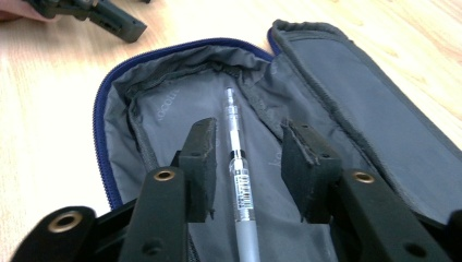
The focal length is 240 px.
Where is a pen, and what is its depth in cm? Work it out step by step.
Position in the image: (244, 213)
Edges: (229, 176), (249, 174)
Span in pixels = √((249 − 229)² + (176 − 174)²) = 20 px
True span ≈ 1.2 cm
Depth = focal length × true span / span in pixels = 240 × 1.2 / 20 = 14.4 cm
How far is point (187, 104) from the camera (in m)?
0.179
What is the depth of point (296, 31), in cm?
19.9
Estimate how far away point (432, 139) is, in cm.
17.0
